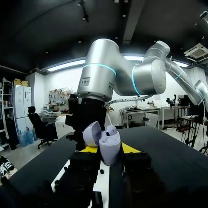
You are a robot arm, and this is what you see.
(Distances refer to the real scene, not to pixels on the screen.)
[INFO] Distance (the spot at pixel (178, 93), the spot at pixel (80, 83)): 418cm
[INFO] estimated 3D distance, the spot at pixel (134, 79) to the spot at pixel (52, 95): 382cm
[INFO] estimated depth of the spot at pixel (80, 83): 22cm
[INFO] depth of the spot at pixel (52, 95): 334cm
[INFO] the spot at pixel (178, 93) z distance from camera: 289cm
[INFO] more remote of the spot at pixel (65, 141) and the spot at pixel (59, 118): the spot at pixel (59, 118)
[INFO] distance to the spot at pixel (172, 114) minus distance to the spot at pixel (134, 79): 271cm
